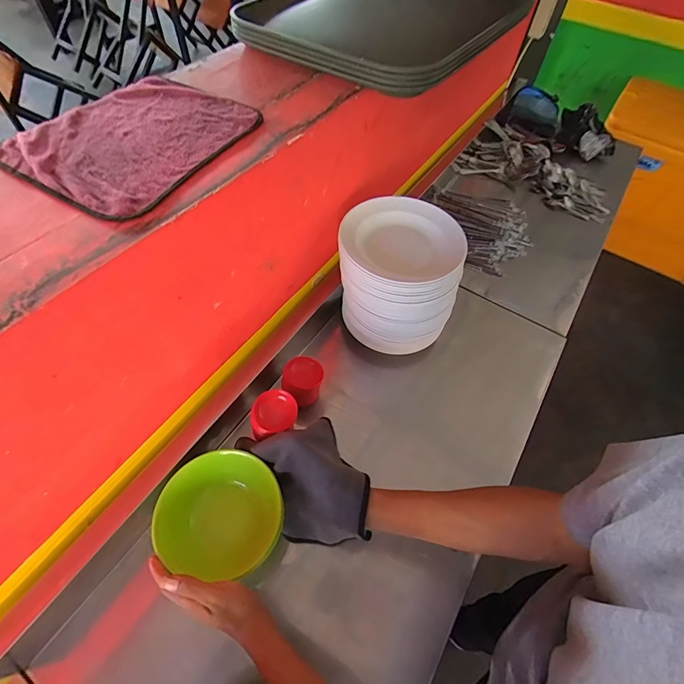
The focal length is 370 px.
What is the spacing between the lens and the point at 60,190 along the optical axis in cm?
42.2

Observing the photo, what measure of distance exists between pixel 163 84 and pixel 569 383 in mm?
2011

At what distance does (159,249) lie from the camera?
41.2 cm

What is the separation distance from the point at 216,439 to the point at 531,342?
76.0 cm

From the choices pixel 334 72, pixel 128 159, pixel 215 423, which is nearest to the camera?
pixel 128 159

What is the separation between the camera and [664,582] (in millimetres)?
253

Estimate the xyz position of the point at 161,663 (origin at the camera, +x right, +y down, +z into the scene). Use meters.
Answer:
(-0.254, 0.452, 0.525)

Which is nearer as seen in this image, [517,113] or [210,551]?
[210,551]

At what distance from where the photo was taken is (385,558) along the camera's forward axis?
669mm

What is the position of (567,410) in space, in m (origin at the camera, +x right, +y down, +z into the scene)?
(1.109, 0.334, 1.829)

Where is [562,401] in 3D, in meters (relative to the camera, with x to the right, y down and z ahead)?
(1.094, 0.293, 1.844)

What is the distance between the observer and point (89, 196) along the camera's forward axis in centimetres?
41.8

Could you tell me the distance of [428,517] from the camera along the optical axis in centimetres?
47.1

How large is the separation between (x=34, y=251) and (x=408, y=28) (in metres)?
0.787

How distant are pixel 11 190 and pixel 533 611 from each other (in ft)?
2.775

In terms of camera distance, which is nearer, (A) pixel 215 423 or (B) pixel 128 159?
(B) pixel 128 159

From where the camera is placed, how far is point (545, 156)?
4.163 feet

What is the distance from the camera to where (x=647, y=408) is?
6.024 feet

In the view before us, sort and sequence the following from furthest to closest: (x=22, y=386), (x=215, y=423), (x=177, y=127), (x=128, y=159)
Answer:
1. (x=215, y=423)
2. (x=177, y=127)
3. (x=128, y=159)
4. (x=22, y=386)

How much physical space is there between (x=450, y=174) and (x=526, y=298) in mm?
580

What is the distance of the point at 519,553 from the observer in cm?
43.3

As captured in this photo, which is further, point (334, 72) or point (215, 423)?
point (215, 423)

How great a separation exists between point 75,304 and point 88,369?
8.9 cm
